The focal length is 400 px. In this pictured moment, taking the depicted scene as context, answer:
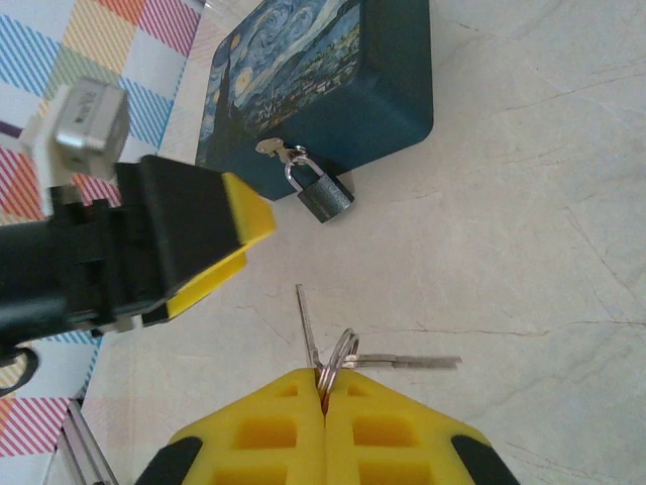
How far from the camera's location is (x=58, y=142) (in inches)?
7.85

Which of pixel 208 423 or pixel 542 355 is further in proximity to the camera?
pixel 542 355

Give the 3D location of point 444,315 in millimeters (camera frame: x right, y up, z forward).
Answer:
(68, -38, 212)

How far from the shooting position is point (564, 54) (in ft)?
0.661

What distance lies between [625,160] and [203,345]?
1.148 ft

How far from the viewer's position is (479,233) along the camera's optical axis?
0.210 m

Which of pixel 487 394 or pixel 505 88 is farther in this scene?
pixel 505 88

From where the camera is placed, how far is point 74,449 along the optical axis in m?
0.562

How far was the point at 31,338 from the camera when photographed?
17.6 centimetres

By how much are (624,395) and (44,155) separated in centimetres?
27.7

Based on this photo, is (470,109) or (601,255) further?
(470,109)

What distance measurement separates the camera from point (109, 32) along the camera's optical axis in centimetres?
62.8

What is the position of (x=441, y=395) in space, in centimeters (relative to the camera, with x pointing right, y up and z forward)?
(6.3, -7.7, 20.2)

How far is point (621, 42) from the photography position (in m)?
0.184

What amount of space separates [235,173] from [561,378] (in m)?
0.243

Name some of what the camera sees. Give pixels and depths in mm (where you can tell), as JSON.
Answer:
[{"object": "padlock", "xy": [325, 195], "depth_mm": 275}, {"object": "key", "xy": [306, 322]}]

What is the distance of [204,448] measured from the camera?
6.1 cm

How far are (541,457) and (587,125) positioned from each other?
150 millimetres
